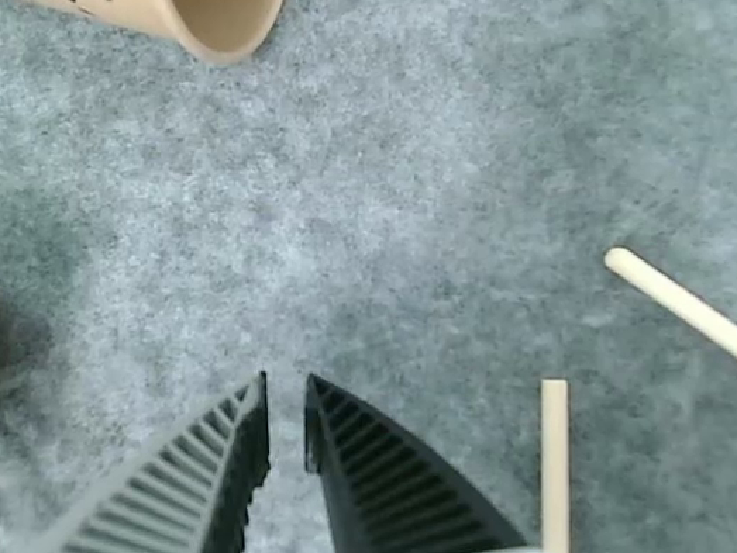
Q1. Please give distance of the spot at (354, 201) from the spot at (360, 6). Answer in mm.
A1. 51 millimeters

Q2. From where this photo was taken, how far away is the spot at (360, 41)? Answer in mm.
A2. 162 millimeters

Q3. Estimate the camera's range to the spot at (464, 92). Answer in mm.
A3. 159 millimeters

